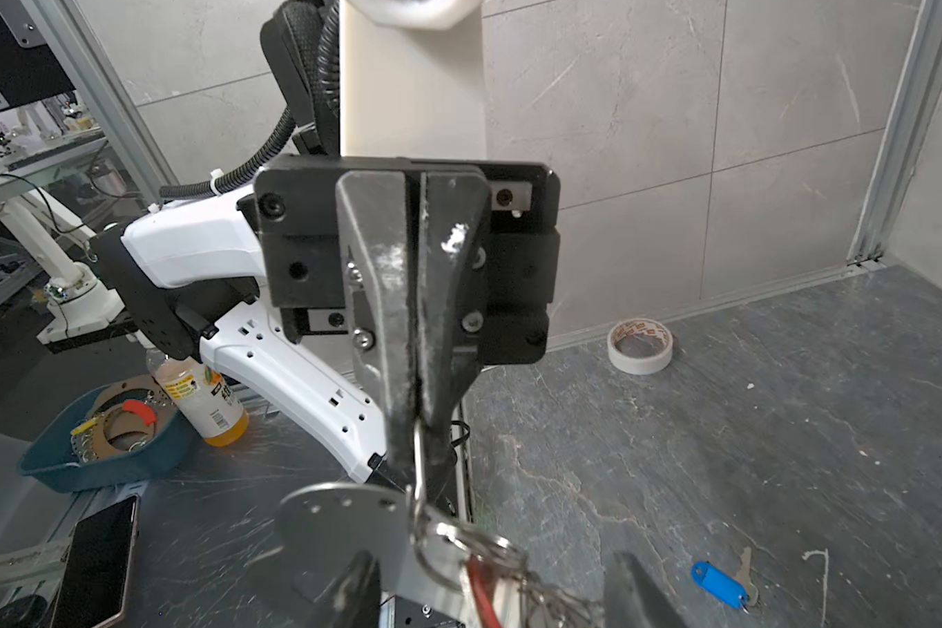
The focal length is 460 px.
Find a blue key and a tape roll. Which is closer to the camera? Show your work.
Blue key: at (720, 584), depth: about 43.3 cm
Tape roll: at (639, 346), depth: about 68.9 cm
Comparison: 43.3 < 68.9
Answer: blue key
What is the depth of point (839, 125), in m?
0.689
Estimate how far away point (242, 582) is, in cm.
52.8
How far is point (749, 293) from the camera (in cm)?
74.3
